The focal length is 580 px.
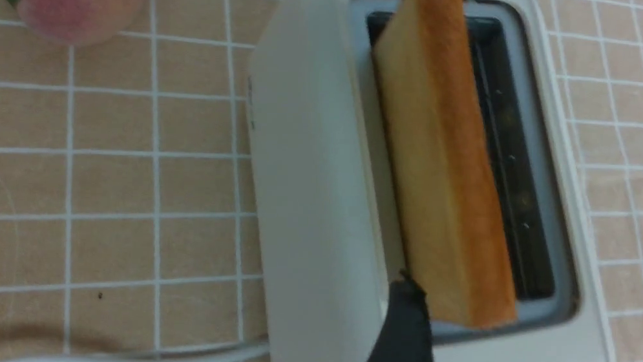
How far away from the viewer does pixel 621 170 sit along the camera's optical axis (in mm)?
506

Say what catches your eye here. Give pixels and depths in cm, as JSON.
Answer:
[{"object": "standing slice", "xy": [447, 157], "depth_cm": 19.9}]

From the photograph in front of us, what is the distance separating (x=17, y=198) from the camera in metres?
0.351

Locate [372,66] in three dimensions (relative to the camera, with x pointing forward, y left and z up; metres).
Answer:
(0.257, -0.023, 0.051)

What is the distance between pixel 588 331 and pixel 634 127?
0.338 m

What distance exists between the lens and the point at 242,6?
426 mm

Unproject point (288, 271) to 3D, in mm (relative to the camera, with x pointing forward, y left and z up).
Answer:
(296, 17, -46)

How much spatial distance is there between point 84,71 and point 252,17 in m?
0.120

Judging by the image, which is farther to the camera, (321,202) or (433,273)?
(321,202)

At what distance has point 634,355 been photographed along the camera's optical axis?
0.463 m

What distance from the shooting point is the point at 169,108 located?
391 millimetres

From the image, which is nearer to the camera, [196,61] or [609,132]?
[196,61]

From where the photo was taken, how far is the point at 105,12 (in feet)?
1.144

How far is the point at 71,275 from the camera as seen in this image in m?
0.350

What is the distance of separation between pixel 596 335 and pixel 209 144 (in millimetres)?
258

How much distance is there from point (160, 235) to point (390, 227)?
18.4 centimetres

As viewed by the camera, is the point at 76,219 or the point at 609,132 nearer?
the point at 76,219

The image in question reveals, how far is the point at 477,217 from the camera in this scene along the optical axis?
0.194 meters
